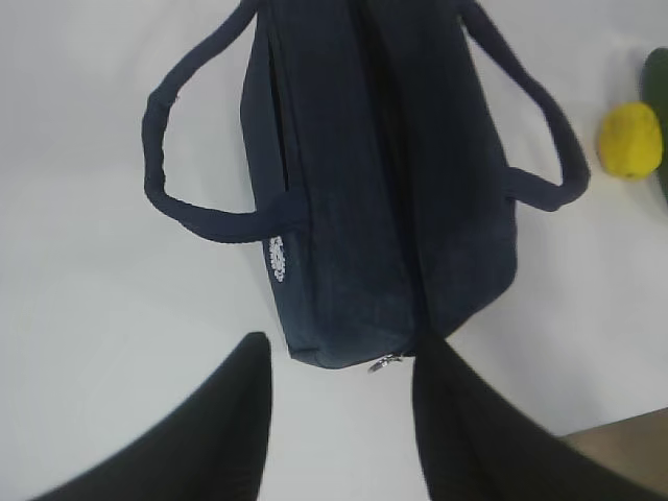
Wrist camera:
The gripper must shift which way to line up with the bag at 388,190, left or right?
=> right
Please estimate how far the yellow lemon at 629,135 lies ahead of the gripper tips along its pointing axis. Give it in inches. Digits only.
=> 13.7
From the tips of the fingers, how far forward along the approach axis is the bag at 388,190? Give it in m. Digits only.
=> 0.144
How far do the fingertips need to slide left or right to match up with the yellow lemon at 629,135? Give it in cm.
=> right 24.9
